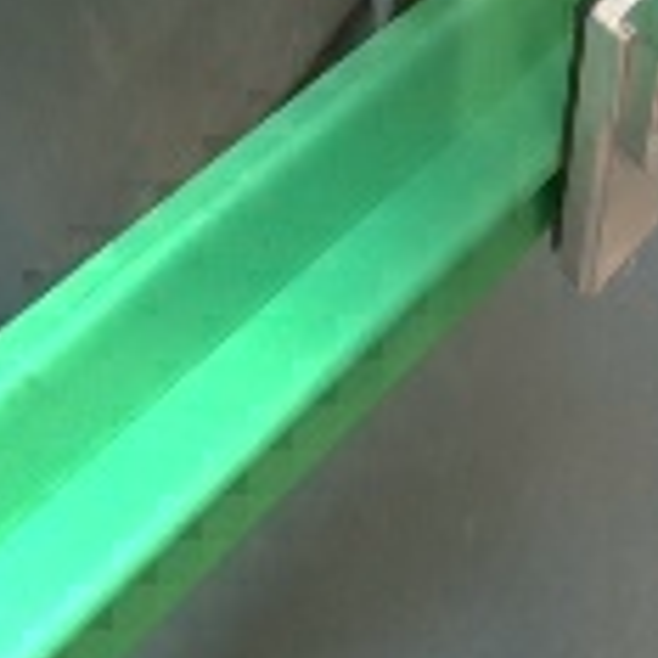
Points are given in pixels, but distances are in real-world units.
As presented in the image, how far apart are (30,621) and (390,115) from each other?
0.070 metres

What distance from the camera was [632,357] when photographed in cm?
22.7

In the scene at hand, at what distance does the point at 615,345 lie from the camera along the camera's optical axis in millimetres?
230

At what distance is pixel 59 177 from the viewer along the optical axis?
236 mm

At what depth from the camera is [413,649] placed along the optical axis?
199 mm

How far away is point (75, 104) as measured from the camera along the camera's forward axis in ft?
0.785

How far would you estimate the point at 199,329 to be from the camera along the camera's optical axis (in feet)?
0.404

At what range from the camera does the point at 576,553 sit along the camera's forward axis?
20.5cm

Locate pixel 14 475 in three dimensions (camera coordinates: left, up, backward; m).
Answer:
(0.038, -0.014, -0.115)

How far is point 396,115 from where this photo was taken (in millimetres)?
131

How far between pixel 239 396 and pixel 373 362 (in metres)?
0.019

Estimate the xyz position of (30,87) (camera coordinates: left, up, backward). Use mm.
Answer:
(74, 46, -233)

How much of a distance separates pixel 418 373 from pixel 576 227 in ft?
0.329

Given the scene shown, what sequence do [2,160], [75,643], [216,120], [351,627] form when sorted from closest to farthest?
[75,643] < [351,627] < [2,160] < [216,120]

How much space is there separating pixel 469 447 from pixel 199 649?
2.90 inches

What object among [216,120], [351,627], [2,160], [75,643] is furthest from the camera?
[216,120]

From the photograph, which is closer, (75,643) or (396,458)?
(75,643)

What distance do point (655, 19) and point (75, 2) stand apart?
17.0 centimetres

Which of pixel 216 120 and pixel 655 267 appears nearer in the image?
pixel 655 267

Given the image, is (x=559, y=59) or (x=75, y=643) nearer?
(x=75, y=643)

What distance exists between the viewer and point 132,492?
0.383ft

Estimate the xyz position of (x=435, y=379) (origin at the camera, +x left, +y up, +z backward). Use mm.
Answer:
(-29, -10, -232)
